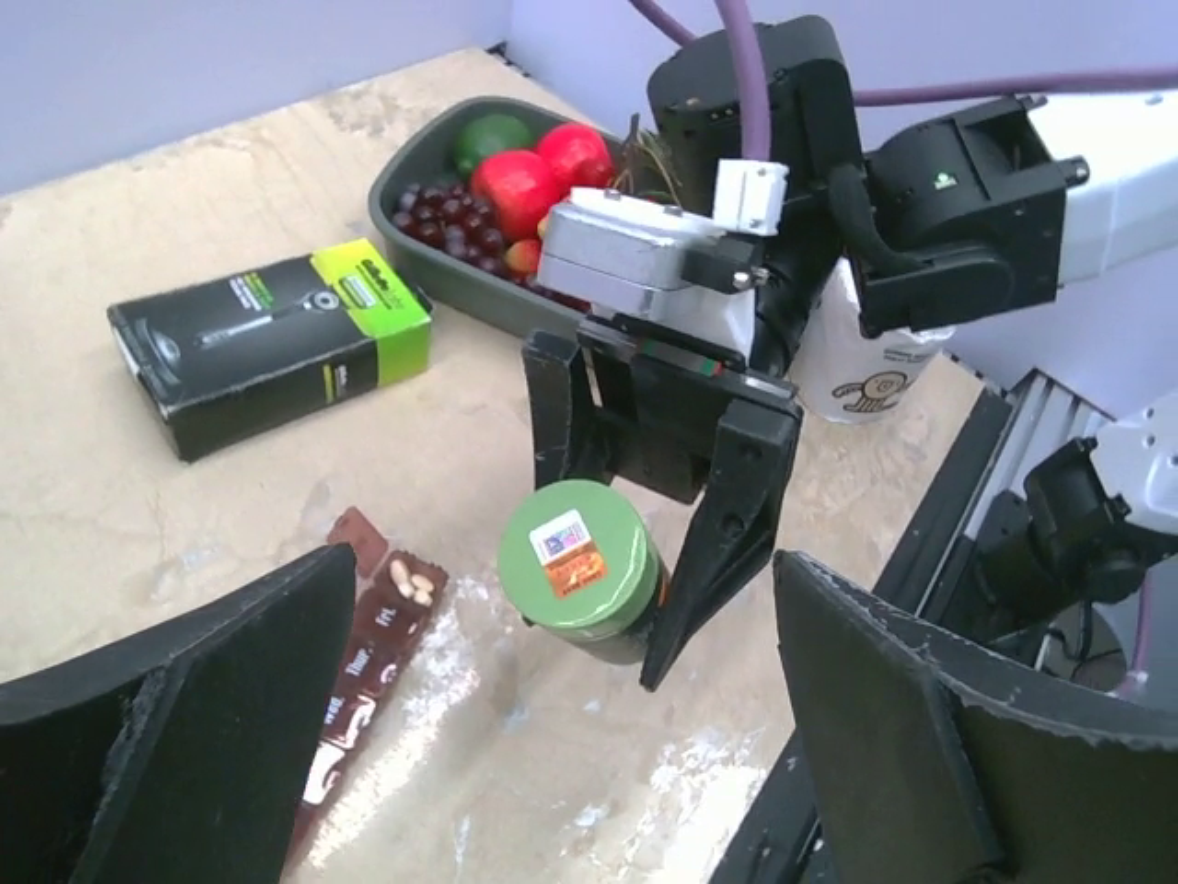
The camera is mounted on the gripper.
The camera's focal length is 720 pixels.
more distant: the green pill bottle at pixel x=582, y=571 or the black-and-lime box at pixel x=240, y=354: the black-and-lime box
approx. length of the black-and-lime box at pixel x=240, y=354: 18.3 centimeters
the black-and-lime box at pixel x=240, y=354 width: 10.7 centimeters
